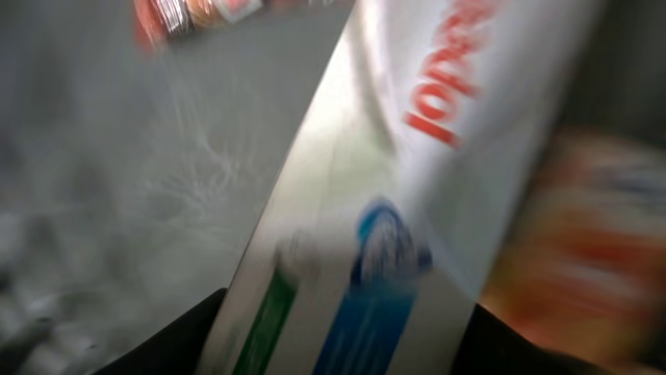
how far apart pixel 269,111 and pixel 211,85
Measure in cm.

2.2cm

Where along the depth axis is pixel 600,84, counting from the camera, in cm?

11.3cm

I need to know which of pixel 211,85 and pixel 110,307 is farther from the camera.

Pixel 110,307

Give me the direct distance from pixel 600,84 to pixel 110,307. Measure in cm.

20.8cm

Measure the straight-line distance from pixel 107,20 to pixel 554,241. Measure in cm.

16.4cm

